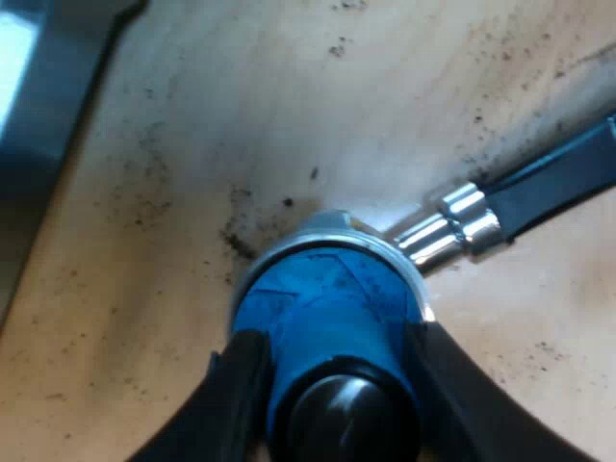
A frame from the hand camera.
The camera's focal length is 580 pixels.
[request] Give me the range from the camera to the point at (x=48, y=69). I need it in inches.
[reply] 6.1in
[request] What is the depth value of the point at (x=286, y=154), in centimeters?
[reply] 20.0cm
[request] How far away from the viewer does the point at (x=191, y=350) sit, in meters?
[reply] 0.203m
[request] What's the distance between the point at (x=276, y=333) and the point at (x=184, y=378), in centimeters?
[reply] 8.7cm
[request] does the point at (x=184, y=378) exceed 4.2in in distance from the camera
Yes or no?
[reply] Yes
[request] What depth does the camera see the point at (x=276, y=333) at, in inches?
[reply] 5.1in
